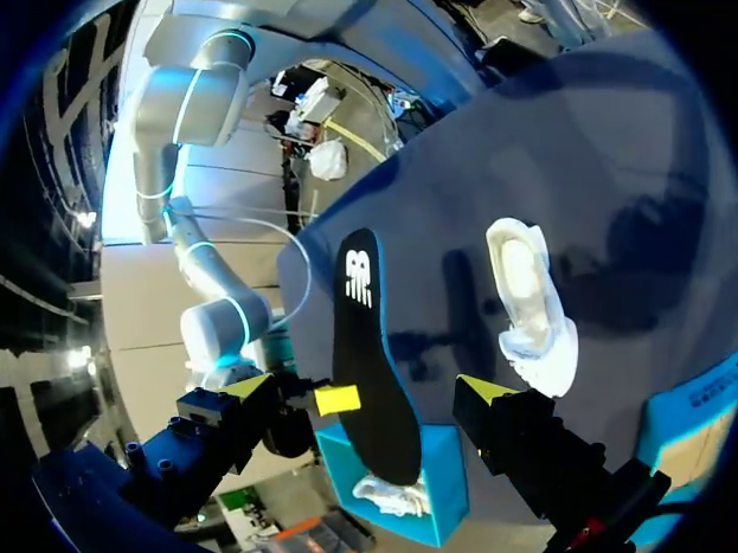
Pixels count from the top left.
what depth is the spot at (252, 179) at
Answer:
223.5 cm
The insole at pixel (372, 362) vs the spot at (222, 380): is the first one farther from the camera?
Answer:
no
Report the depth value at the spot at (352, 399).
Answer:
21.0 cm
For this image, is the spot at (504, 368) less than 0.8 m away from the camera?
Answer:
yes
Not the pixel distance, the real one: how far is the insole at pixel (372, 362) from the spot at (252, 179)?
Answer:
258.5 cm
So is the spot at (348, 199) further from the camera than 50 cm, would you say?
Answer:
yes
